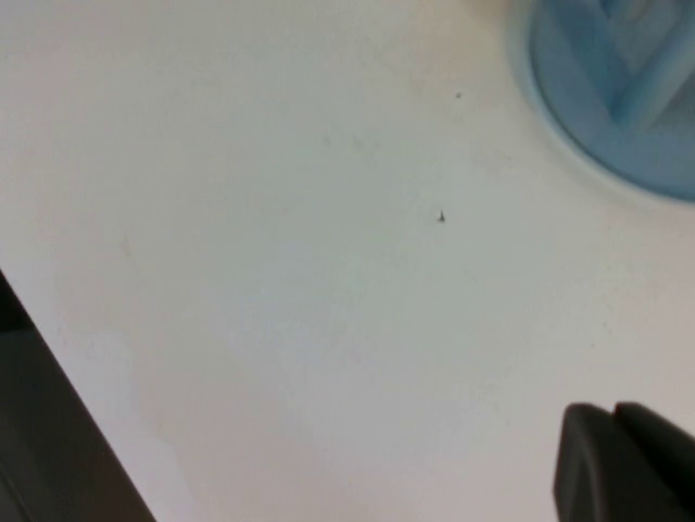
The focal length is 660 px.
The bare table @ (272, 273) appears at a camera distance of 0.355 m.
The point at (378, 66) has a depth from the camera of 0.388 m.
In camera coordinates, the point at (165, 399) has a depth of 0.340 m.
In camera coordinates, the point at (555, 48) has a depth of 0.387 m.
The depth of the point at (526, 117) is 0.376 m.
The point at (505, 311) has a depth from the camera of 0.345 m.
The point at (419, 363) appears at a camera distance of 0.340 m.
